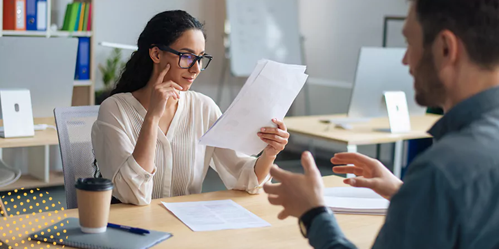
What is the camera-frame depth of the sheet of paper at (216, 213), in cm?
146.2
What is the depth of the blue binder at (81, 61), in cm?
443.4
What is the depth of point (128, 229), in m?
1.273
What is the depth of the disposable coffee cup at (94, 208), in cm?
122.2
